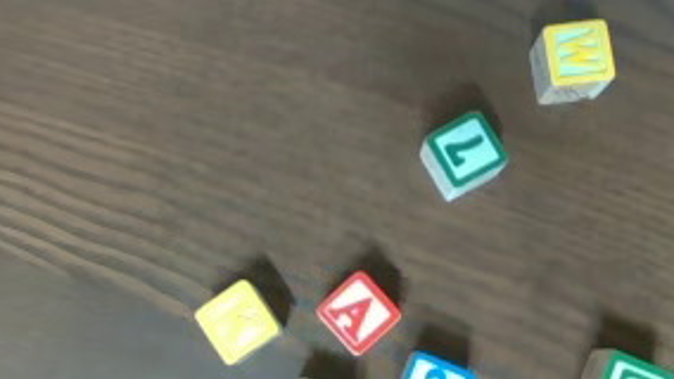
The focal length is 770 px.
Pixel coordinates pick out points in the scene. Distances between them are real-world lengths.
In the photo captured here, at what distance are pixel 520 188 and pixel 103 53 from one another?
23.5 centimetres

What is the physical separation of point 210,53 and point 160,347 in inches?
6.30

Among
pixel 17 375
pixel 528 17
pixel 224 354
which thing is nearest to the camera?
pixel 224 354

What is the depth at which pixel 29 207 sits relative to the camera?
0.403 metres

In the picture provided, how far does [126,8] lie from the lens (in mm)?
426

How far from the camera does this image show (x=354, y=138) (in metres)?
0.409

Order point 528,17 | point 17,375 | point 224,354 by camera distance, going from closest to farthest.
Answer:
point 224,354 → point 17,375 → point 528,17

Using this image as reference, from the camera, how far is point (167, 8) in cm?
42.6

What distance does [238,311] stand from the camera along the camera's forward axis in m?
0.360

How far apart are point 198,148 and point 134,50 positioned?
2.65 inches

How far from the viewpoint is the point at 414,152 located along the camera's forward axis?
407 mm

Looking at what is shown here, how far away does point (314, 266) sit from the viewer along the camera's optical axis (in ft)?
1.296

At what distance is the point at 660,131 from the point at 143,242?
0.271 m

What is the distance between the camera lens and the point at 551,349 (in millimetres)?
386

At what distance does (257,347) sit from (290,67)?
0.151 m

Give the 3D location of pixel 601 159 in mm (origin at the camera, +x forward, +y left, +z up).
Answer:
(405, -132, 14)

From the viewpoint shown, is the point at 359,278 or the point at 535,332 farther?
the point at 535,332

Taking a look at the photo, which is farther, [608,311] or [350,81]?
[350,81]

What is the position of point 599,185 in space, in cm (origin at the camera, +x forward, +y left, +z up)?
(40.2, -13.0, 0.1)

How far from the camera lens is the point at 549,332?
387 millimetres

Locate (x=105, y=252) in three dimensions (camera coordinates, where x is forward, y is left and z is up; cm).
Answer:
(39.7, 12.3, -3.3)

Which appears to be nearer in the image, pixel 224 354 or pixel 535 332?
pixel 224 354

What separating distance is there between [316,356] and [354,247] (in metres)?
0.059
